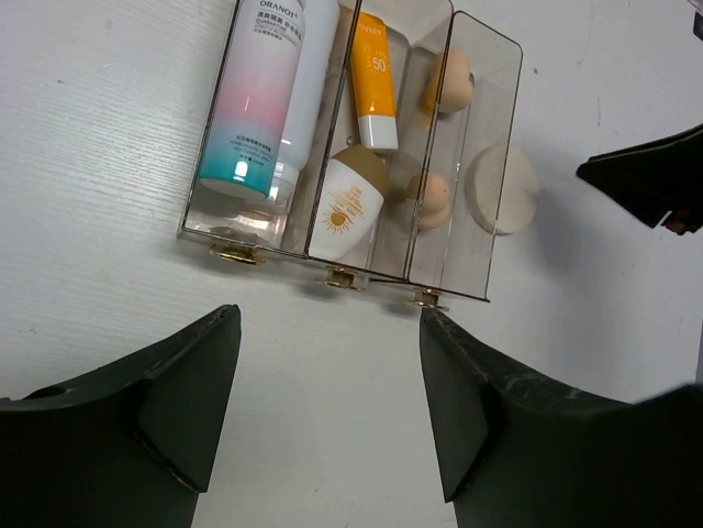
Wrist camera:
Q1. Tool tip moves 14 cm along its heading. Still short of the tube near <371, 79> afterwards?
A1. yes

Q2. Camera view: the tube near <371, 79> left or right of the gripper?
A2. right

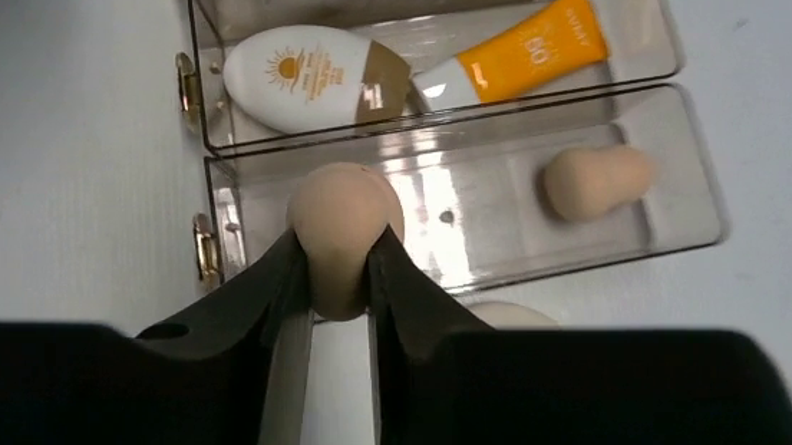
Q3. Tool tip moves 30 cm along its heading. Still short of the tube near <558, 40> afterwards?
A3. no

Q4. Camera view: the tube near <558, 40> left or right of the gripper?
A4. right

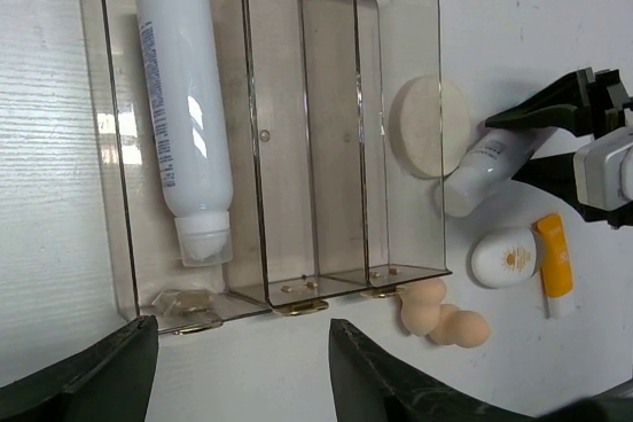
Q5. Tool tip moves 7 cm along its heading. Still short of the white tube near <176, 25> afterwards?
A5. yes

Q6. Camera view: the white tube near <176, 25> left or right of the gripper?
A6. left

